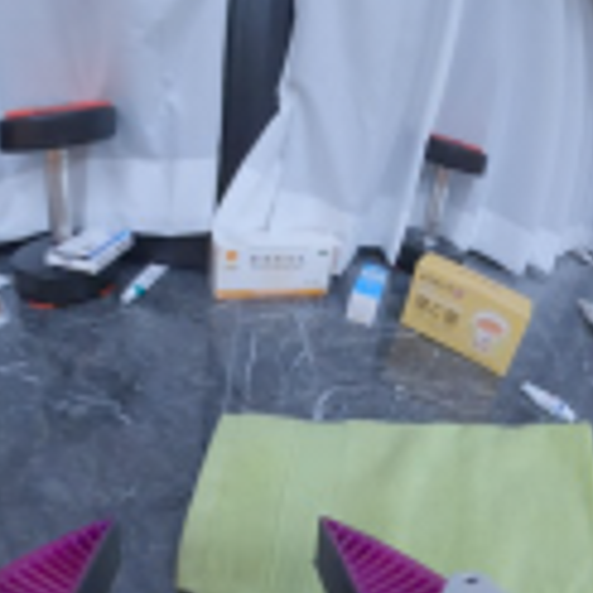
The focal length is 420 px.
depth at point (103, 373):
40.0 centimetres.
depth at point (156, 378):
40.8 centimetres.
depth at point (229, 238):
55.7 centimetres.
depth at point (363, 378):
46.7 centimetres.
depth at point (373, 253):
81.1 centimetres.
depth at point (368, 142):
56.6 centimetres.
